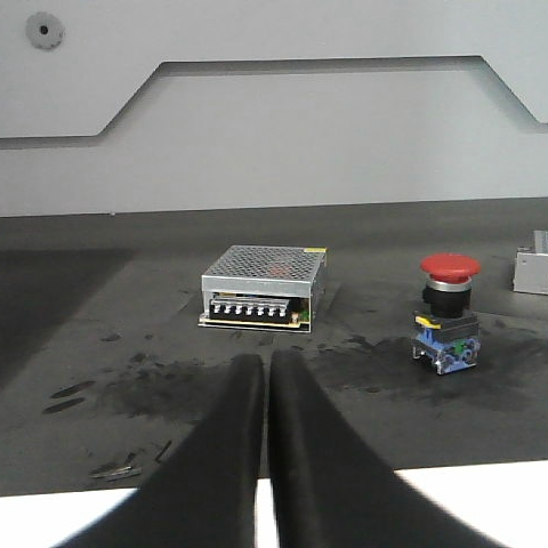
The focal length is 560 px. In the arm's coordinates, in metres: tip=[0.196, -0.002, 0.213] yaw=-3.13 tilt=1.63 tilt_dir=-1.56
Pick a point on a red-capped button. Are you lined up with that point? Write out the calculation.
Red-capped button: at (445, 267)
Going straight down, the gripper lands: below the picture
Error right in the picture ~ 0.125 m
Error up in the picture ~ 0.250 m
Picture right, in the arm's axes = (cos(yaw), sin(yaw)) = (cos(-3.13), sin(-3.13)) = (-1.000, -0.012)
Picture up, in the arm's axes = (-sin(yaw), cos(yaw)) = (0.012, -1.000)
Move = error right * picture right + error up * picture up = 0.125 * (-1.000, -0.012) + 0.250 * (0.012, -1.000) = (-0.122, -0.252) m
Target = tip + move = (0.196, -0.002) + (-0.122, -0.252) = (0.074, -0.254) m
Length of the move = sqrt((-0.122)**2 + (-0.252)**2) = 0.280 m
Lined up (within 0.02 m)? 0.280 >= 0.02, so no
